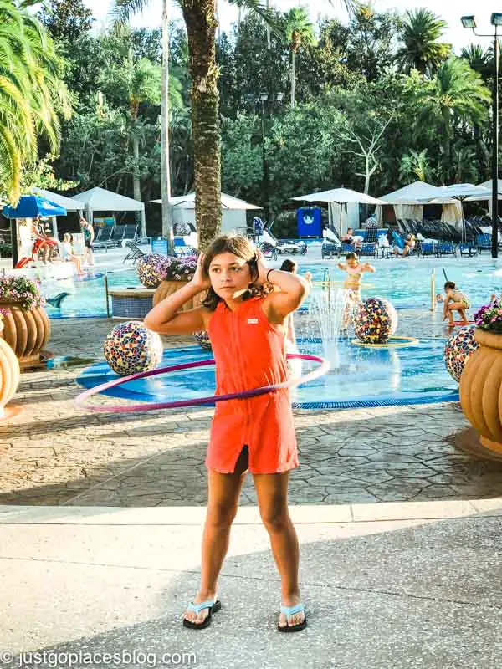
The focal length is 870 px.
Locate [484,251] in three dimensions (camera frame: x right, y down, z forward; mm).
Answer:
(10210, -3648, 38312)

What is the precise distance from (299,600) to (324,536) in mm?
1157

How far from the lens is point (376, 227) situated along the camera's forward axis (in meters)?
47.0

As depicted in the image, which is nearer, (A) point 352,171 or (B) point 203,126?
(B) point 203,126

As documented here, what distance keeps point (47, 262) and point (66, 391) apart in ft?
73.3

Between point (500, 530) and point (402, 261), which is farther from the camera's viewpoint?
point (402, 261)

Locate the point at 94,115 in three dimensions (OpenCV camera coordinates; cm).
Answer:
(-917, -1286, 5141)

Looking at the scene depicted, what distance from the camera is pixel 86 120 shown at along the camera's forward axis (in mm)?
51062

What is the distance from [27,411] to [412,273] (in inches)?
822

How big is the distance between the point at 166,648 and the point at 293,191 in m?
48.9

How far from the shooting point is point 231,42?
64688 mm

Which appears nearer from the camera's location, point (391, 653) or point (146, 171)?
point (391, 653)

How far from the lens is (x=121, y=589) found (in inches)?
164

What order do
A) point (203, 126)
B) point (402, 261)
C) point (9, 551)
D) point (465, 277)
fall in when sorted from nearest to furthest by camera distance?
point (9, 551)
point (203, 126)
point (465, 277)
point (402, 261)

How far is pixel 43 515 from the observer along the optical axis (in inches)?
214

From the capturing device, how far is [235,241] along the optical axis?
374 cm

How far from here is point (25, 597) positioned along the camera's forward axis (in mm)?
4078

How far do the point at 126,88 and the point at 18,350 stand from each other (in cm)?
4456

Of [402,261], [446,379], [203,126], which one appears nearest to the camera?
[446,379]

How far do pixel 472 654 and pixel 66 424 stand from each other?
5.82 m

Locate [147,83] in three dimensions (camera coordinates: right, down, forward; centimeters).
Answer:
(-630, -1533, 5331)

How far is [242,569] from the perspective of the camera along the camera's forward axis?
4426 mm

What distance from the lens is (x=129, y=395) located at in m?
10.2
